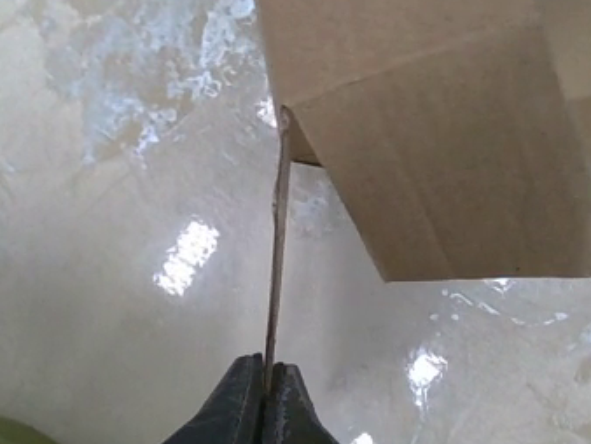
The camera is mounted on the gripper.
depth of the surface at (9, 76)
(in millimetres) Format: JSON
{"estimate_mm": 257}

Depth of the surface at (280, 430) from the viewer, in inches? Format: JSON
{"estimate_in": 3.9}

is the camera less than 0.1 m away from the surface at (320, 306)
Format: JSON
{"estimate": false}

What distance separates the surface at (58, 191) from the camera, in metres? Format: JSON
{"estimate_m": 0.260}

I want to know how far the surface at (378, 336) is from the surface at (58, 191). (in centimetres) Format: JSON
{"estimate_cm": 13.3}

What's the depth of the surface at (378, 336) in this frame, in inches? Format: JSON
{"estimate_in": 10.0}

